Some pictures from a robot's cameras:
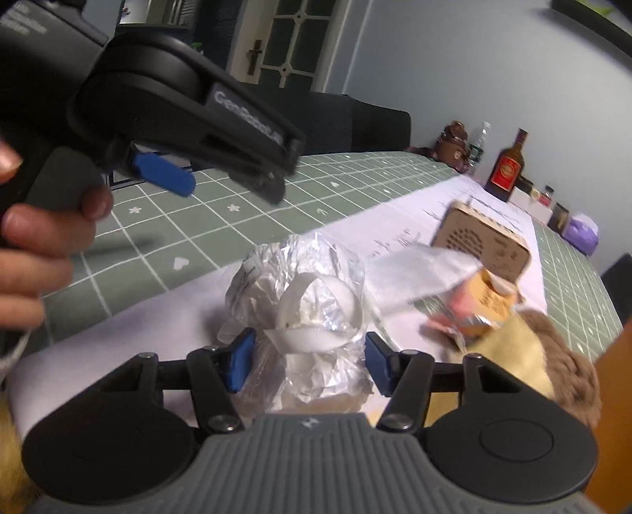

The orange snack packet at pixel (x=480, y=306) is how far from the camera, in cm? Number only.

22.0

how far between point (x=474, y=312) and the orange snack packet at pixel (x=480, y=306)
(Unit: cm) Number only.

1.1

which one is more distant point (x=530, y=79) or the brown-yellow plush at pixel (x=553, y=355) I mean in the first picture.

point (x=530, y=79)

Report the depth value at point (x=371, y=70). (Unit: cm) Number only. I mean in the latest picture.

107.0

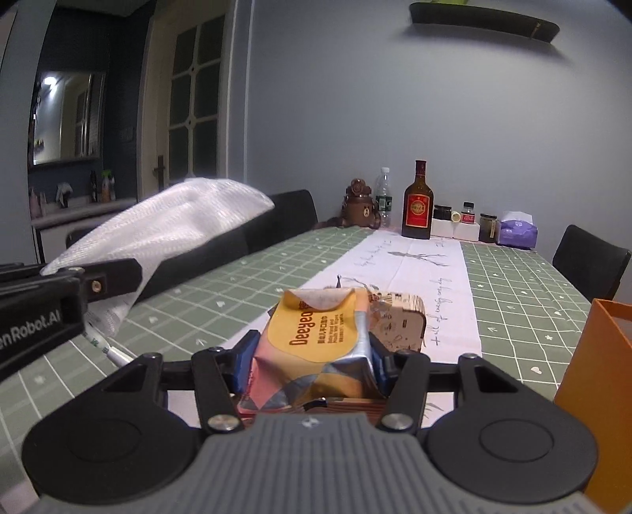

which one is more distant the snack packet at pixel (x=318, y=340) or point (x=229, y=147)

point (x=229, y=147)

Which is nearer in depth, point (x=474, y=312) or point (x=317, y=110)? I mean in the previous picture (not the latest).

point (x=474, y=312)

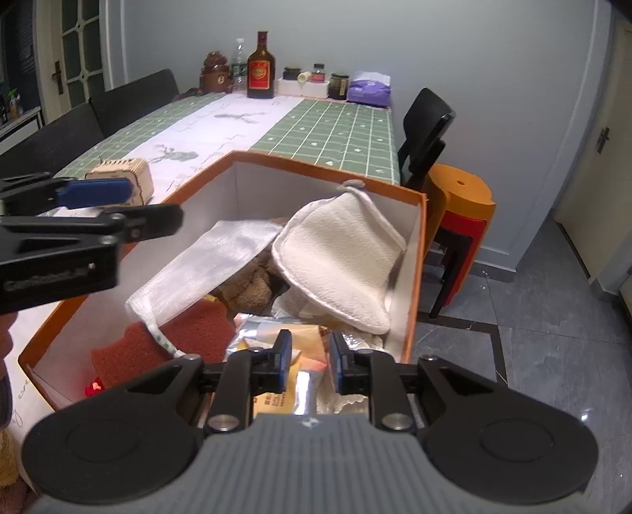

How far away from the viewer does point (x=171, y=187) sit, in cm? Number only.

45.2

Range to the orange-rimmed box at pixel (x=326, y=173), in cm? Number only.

28.5

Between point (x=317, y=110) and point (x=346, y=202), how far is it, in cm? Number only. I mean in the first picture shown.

28.9

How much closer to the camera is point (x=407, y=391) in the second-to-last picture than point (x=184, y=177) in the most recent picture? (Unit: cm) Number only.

40.7

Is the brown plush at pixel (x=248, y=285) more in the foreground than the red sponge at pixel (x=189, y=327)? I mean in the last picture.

no

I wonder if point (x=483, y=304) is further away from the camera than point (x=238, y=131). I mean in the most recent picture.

yes

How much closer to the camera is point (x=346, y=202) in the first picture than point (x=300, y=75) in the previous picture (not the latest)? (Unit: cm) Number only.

68.0

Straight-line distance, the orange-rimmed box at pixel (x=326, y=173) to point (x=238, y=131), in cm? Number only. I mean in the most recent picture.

47.4

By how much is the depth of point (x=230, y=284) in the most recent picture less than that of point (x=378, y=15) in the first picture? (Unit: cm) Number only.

68.0

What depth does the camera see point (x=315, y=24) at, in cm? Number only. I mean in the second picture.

97.5

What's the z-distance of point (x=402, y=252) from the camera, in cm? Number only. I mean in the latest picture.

30.0

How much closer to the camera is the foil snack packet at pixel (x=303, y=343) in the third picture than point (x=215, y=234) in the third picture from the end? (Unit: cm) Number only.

6.9

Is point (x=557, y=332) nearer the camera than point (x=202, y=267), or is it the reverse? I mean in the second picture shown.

point (x=557, y=332)

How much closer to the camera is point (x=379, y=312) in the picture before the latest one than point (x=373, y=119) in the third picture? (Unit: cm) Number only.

52.7

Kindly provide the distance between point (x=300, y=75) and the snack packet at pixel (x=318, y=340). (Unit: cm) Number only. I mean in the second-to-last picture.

128.0

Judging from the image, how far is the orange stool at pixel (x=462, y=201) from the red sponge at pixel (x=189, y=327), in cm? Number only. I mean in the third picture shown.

90.4

